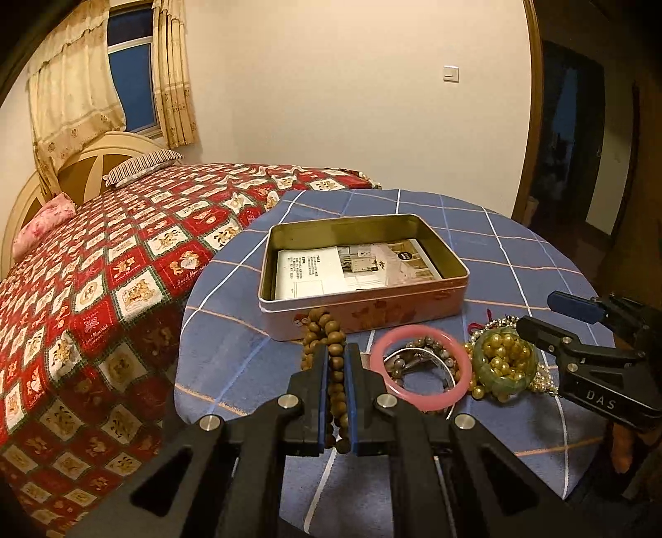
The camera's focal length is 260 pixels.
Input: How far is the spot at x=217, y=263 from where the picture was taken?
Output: 32.6 centimetres
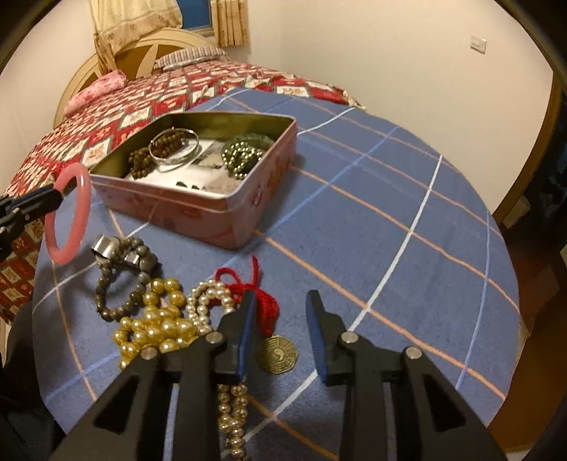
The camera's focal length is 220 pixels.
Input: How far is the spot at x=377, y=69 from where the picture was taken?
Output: 98.6 centimetres
